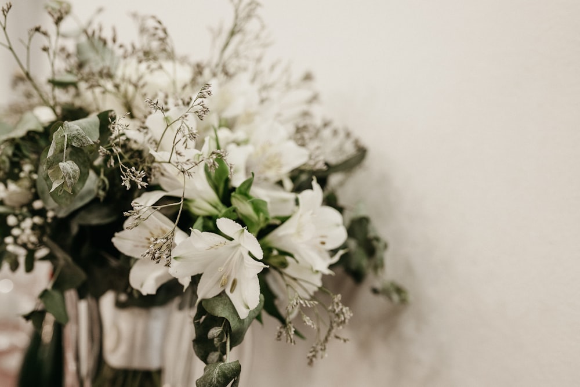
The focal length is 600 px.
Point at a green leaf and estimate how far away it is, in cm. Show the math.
Location: (220, 321)
Endpoints: (195, 354), (260, 295)
Span in the image = √((260 - 195)² + (354 - 295)²) = 88 px
Actual span ≈ 5.3 cm
Distance from the camera = focal length · actual span / span in the image = 600 · 5.3 / 88 = 36.1 cm
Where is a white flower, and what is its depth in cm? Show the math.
Location: (221, 264)
Endpoints: (184, 241), (258, 288)
Span in the image = √((258 - 184)² + (288 - 241)²) = 88 px
Actual span ≈ 5.2 cm
Distance from the camera = focal length · actual span / span in the image = 600 · 5.2 / 88 = 35.5 cm
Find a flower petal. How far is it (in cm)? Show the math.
Location: (245, 285)
Endpoints: (241, 318), (247, 255)
Span in the image = √((247 - 241)² + (318 - 255)²) = 63 px
Actual span ≈ 3.7 cm
Distance from the camera = focal length · actual span / span in the image = 600 · 3.7 / 63 = 35.2 cm
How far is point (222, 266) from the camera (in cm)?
36.8
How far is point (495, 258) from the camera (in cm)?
41.7
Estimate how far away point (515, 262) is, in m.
0.404
